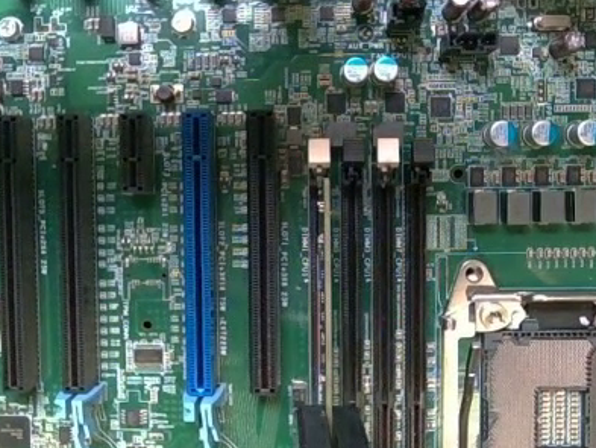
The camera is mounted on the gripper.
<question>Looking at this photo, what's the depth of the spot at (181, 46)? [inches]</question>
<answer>7.5 in, roughly.</answer>
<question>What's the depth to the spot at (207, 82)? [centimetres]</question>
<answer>The camera is 19.1 cm from the spot at (207, 82).</answer>
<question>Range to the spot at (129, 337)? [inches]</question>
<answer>Roughly 7.8 in from the viewpoint.</answer>
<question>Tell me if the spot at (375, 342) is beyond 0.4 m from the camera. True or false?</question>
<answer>false</answer>
